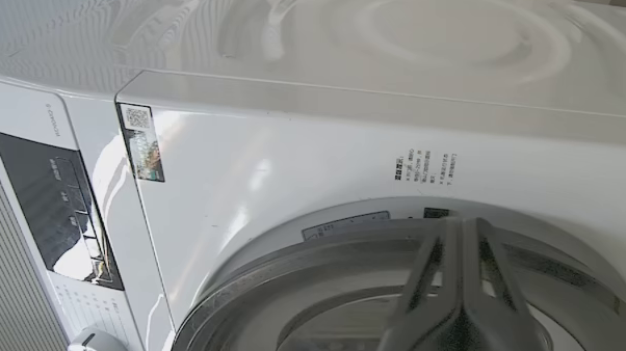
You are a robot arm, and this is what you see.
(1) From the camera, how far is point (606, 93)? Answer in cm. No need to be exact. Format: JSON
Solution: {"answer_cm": 42}
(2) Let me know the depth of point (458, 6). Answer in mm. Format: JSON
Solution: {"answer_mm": 613}
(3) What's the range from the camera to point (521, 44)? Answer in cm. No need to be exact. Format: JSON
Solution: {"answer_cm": 52}
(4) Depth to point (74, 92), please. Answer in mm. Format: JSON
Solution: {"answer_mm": 434}
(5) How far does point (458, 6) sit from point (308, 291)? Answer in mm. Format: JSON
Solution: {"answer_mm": 392}
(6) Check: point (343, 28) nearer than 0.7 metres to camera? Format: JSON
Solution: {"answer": true}
